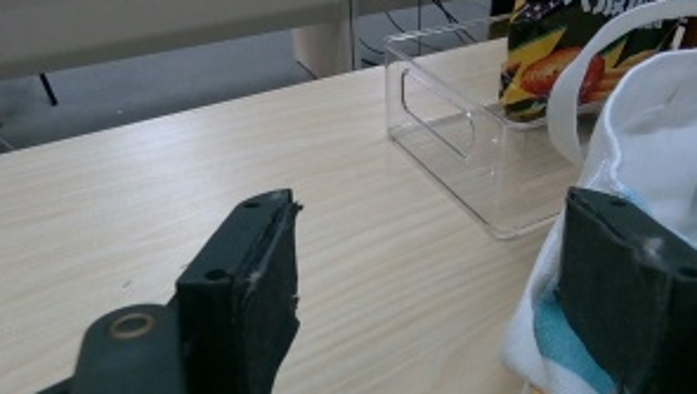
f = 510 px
Question: For the surface at <41, 64> and the surface at <606, 171>, whose distance to the camera is larger?
Answer: The surface at <41, 64> is farther.

Question: Out of the surface at <112, 208> and the surface at <256, 369>, which is closer in?
Answer: The surface at <256, 369>, I think.

Question: how far between the surface at <606, 171> and the surface at <256, 369>
Answer: Best guess: 3.4 inches.

Question: the camera and the surface at <572, 392> less than 7.6 inches apart? Write 1 for yes and 0 for no.
Answer: 1

Question: What's the distance from my viewpoint to the surface at <190, 38>?
Answer: Looks like 58.7 inches.

